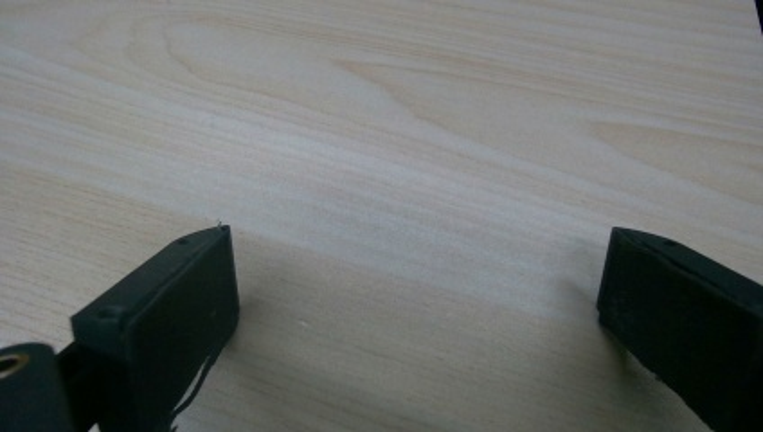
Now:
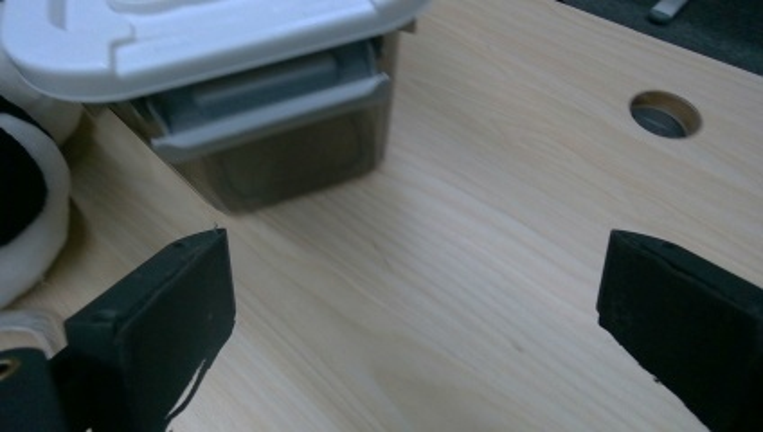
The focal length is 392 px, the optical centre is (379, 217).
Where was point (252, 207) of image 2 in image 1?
out of view
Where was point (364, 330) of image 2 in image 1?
out of view
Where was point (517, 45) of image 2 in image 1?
out of view
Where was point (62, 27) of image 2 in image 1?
out of view
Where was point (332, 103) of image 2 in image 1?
out of view
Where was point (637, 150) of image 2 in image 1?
out of view
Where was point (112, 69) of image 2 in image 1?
out of view
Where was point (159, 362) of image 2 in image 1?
on the gripper
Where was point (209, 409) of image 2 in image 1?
out of view
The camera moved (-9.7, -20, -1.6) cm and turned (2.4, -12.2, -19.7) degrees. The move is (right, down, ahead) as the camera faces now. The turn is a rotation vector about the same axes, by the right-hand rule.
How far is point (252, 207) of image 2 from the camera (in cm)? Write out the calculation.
In image 1: out of view, so can't triangulate
Estimated depth ≈ 25.2 cm
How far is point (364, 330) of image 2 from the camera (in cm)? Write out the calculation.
In image 1: out of view, so can't triangulate
Estimated depth ≈ 21.4 cm
